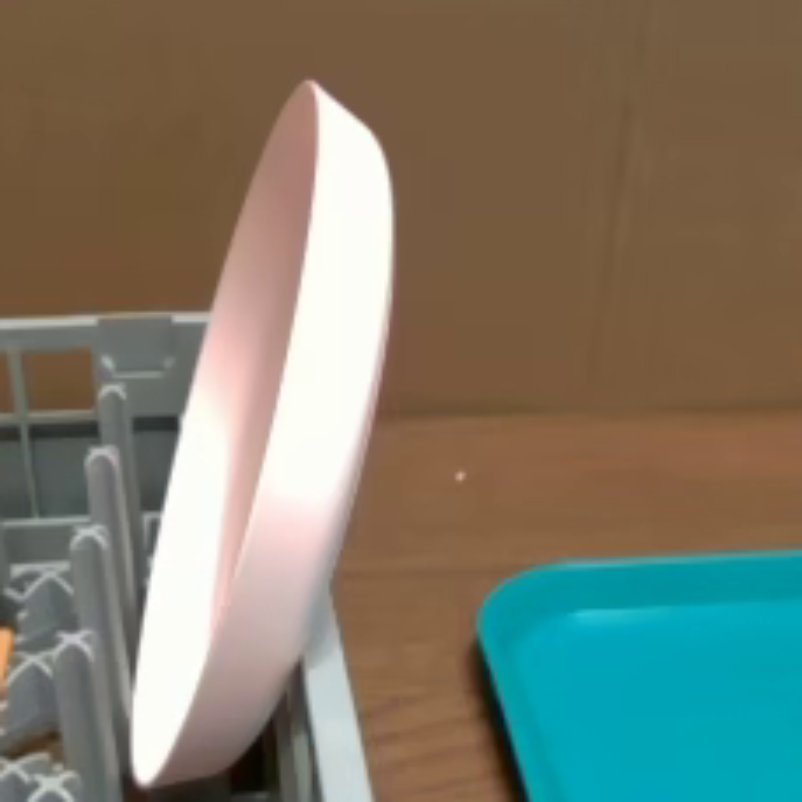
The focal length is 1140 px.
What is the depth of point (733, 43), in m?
0.533
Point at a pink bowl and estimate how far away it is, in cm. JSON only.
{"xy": [278, 422], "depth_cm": 21.3}
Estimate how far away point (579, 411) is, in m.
0.618
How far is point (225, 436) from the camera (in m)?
0.366
